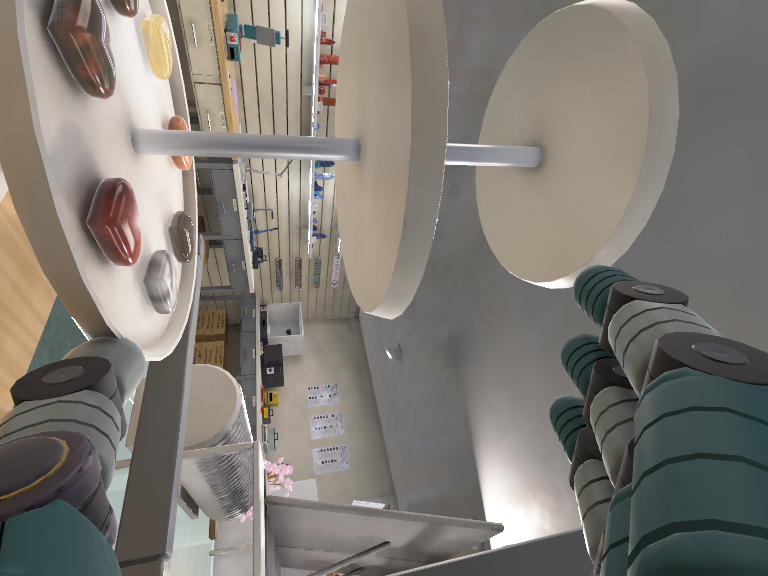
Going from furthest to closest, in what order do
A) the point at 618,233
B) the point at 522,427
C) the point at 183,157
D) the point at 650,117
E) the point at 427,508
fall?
1. the point at 427,508
2. the point at 522,427
3. the point at 183,157
4. the point at 618,233
5. the point at 650,117

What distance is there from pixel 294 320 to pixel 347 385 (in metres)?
1.020

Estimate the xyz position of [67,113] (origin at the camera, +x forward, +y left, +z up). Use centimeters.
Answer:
(17.0, 13.5, 7.5)

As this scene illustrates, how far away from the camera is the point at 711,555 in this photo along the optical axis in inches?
2.11

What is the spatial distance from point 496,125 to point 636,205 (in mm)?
181

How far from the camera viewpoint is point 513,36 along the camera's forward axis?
5.496ft

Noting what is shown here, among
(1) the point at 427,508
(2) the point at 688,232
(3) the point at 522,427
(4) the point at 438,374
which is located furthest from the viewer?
(1) the point at 427,508

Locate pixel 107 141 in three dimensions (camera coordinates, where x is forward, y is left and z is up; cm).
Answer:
(21.0, 14.6, 7.7)

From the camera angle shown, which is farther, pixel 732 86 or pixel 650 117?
pixel 732 86

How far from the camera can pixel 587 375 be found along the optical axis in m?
0.179

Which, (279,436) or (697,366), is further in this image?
(279,436)

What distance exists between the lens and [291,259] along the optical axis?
4.172 metres

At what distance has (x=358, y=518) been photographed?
505 mm

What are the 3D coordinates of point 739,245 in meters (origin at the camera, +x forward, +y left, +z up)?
(0.898, -0.804, 0.096)

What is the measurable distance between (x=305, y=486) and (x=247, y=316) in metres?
3.393

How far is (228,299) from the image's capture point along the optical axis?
436.4 cm

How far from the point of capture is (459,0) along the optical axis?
6.953 ft

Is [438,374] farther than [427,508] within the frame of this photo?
No

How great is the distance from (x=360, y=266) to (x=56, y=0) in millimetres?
209

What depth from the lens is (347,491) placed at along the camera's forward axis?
384.5 cm

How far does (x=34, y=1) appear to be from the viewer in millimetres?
150

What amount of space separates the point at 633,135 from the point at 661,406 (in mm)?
211

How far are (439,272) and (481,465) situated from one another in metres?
1.151
